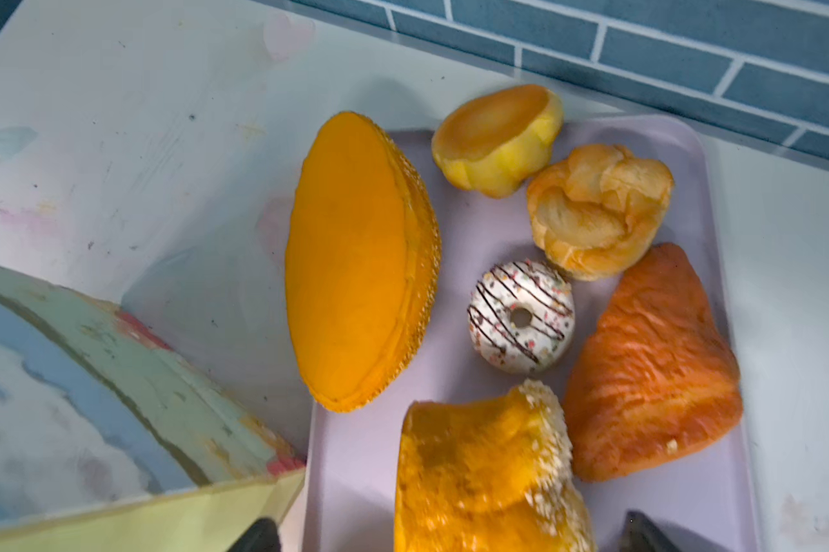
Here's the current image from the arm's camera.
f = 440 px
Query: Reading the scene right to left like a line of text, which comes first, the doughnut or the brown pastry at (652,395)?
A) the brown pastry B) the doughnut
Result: A)
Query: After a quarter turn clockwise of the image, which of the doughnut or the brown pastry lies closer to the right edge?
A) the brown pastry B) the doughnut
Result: B)
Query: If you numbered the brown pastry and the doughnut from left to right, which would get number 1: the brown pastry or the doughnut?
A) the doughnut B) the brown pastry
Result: A)
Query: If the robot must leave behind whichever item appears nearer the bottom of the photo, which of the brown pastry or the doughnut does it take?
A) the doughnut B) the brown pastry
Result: A)
